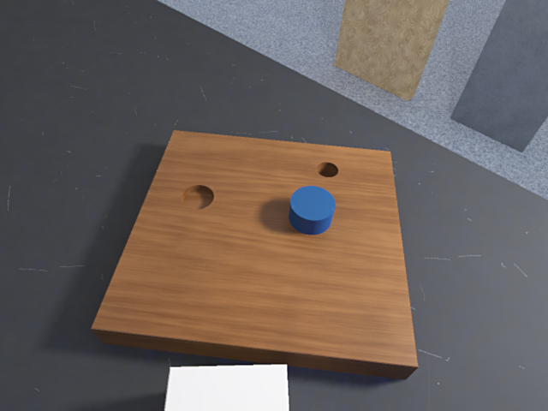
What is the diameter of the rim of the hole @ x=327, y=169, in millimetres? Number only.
20
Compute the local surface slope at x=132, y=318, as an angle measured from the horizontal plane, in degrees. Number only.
0
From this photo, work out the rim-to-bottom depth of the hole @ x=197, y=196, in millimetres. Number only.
8
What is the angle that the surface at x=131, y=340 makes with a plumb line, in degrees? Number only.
0
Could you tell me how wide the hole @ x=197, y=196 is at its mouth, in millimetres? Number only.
27
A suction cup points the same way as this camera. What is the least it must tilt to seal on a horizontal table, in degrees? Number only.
40
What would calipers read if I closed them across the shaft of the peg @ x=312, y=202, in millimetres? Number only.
35
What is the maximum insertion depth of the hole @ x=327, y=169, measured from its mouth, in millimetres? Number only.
15
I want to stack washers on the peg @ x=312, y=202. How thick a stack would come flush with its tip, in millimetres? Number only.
19
